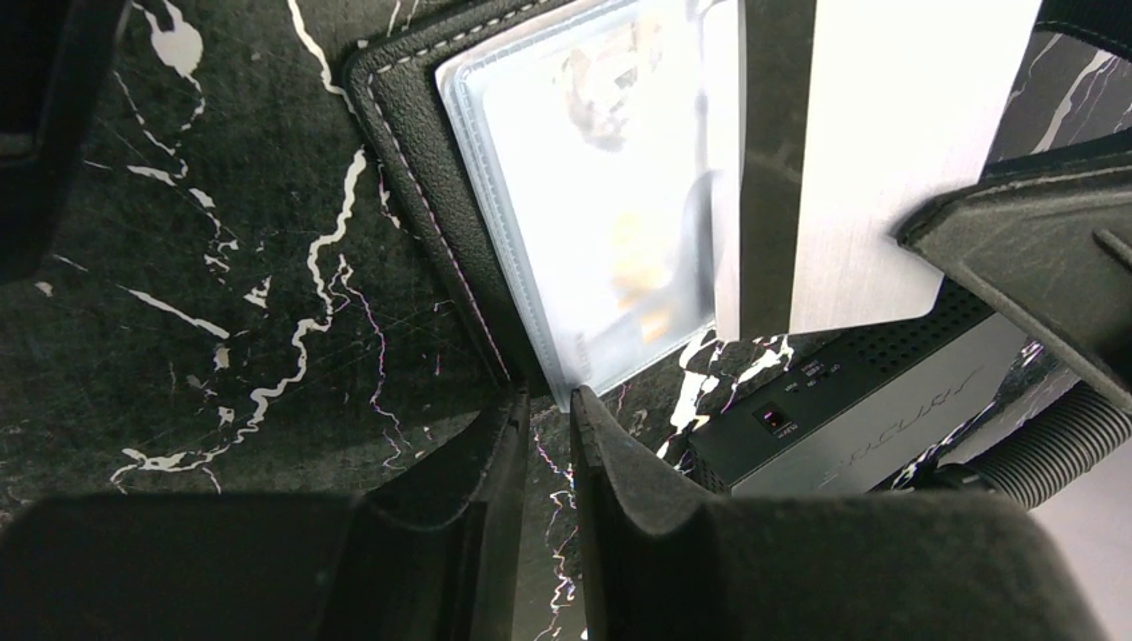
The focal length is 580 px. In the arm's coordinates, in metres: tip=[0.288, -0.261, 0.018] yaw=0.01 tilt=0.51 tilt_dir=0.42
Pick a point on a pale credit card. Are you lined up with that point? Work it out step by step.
Pale credit card: pixel (868, 160)
Where the gripper would land: (544, 391)
Gap right in the image ≈ 0.064 m
Gap up in the image ≈ 0.059 m
Image right, in the arm's axes = (cos(yaw), sin(yaw)) = (cos(0.01), sin(0.01)) = (1.000, 0.010)
Image up, in the arm's axes = (-sin(yaw), cos(yaw)) = (-0.010, 1.000)
Move = gap right * image right + gap up * image up = 0.064 * (1.000, 0.010) + 0.059 * (-0.010, 1.000) = (0.063, 0.060) m
New position = tip + move = (0.288, -0.261) + (0.063, 0.060) = (0.351, -0.201) m
Length of the move = sqrt(0.063^2 + 0.060^2) = 0.087 m
Lined up (within 0.02 m)? 0.087 >= 0.02, so no
